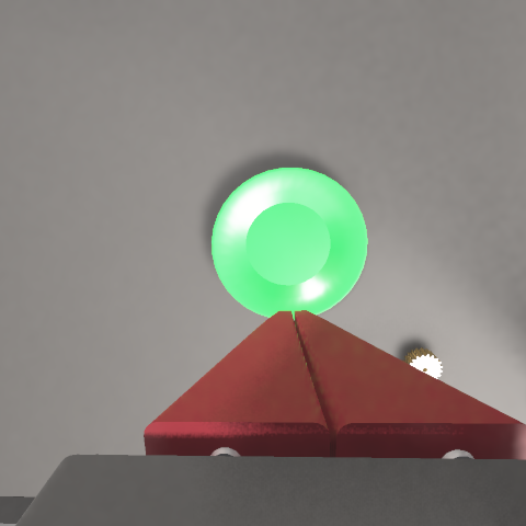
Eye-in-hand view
**How far forward along the tool axis does the plate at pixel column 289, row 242 sit relative to the gripper's fingertips? [mm] Roughly is fine. Spell it out.**
two hundred forty-eight millimetres

**How far forward of the tool tip is the gear, along the tool axis? [mm] Roughly is fine. Spell it out.**
two hundred thirty-two millimetres

**Which vertical way does the arm shift, in its camera's picture, to aim straight at the gear?**
down

**lateral delta fingertips to the gear
[mm] Roughly is fine. Spell it out.**
one hundred sixty-nine millimetres to the right

**aim check on the plate, tolerance 9 millimetres**
no

**How far should you strafe to line up with the spot at pixel column 33, row 118? [mm] Roughly is fine. Spell it out.**
two hundred sixty-four millimetres to the left

